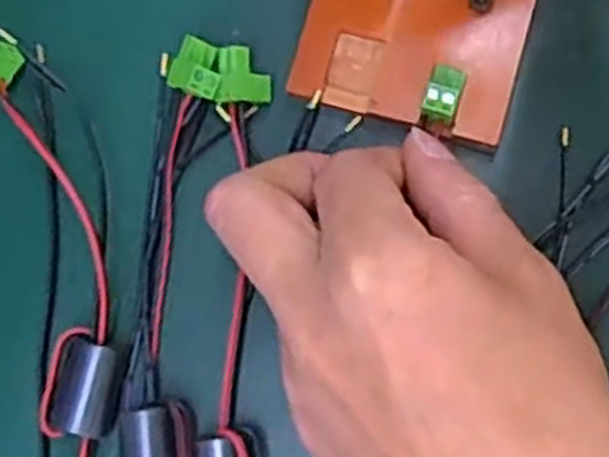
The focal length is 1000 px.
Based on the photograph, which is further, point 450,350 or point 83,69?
point 83,69

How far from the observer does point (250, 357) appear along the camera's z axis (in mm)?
335

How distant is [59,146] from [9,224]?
3.3cm

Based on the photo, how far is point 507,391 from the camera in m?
0.244

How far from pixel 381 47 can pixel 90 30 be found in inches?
4.02

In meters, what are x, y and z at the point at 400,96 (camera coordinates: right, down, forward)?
(0.032, -0.043, 0.328)

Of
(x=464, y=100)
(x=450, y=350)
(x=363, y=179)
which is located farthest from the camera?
(x=464, y=100)

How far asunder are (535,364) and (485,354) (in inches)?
0.55

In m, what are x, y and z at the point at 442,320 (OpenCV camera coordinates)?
(0.034, 0.023, 0.246)

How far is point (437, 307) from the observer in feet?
0.810

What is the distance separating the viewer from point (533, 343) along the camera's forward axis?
254 millimetres

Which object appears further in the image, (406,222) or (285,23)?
(285,23)

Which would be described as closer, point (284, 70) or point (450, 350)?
point (450, 350)

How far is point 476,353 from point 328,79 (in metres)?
0.124

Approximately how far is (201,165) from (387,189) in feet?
0.281

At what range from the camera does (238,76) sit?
33.0cm

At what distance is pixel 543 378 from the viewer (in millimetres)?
249

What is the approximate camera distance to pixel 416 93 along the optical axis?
0.327 meters

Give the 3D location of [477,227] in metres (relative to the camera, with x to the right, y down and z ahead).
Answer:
(0.049, 0.000, 0.283)

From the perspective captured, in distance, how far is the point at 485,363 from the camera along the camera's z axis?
9.68 inches

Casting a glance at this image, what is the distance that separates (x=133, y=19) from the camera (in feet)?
1.155

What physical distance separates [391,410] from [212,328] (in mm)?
101

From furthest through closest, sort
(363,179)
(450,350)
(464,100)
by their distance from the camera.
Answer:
(464,100)
(363,179)
(450,350)
